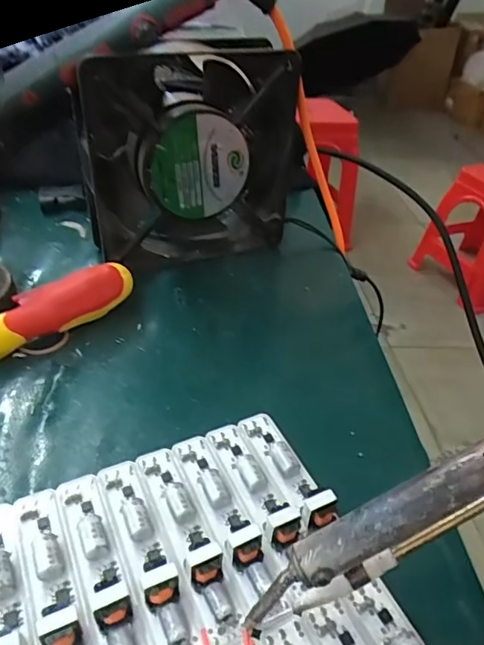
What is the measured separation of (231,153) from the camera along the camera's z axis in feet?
0.954

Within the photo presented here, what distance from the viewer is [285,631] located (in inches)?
6.07

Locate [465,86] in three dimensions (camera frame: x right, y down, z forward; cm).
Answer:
(110.2, -116.8, 246.7)

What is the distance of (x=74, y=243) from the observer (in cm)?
33.9

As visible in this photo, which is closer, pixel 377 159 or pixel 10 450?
pixel 10 450

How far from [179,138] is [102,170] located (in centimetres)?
5.7

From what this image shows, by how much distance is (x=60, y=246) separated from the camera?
1.092 feet

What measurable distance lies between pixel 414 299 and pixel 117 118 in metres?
1.436

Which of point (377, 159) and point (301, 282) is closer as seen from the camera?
point (301, 282)

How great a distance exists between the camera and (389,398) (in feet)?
0.776

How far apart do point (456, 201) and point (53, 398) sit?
60.62 inches

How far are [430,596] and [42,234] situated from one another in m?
0.308

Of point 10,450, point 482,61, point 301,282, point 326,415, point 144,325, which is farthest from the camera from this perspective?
point 482,61

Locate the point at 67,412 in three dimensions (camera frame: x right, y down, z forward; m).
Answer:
(-0.077, 0.039, 0.220)

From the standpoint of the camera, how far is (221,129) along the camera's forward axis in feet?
0.918

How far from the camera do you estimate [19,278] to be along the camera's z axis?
30.0 cm

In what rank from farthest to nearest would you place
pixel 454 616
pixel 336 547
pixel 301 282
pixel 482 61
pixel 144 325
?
1. pixel 482 61
2. pixel 301 282
3. pixel 144 325
4. pixel 454 616
5. pixel 336 547

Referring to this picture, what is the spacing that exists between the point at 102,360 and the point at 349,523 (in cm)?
14.9

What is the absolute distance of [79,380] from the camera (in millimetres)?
235

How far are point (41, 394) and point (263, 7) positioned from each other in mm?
225

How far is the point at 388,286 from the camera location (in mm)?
1579

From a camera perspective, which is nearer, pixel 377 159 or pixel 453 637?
pixel 453 637

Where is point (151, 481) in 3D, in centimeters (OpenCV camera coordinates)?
(-3.5, 6.1, 19.1)
